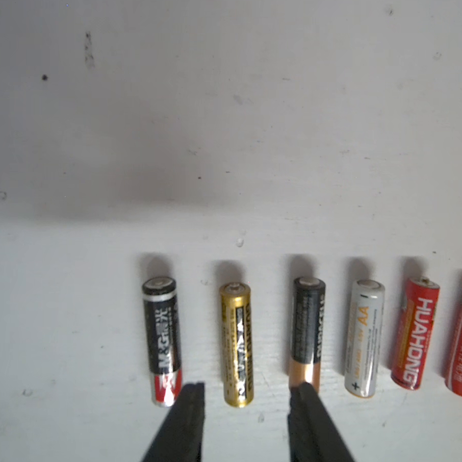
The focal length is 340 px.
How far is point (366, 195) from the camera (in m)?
0.154
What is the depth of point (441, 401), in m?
0.179
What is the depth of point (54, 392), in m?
0.142
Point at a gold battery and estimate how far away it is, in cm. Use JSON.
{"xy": [237, 344], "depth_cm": 14.0}
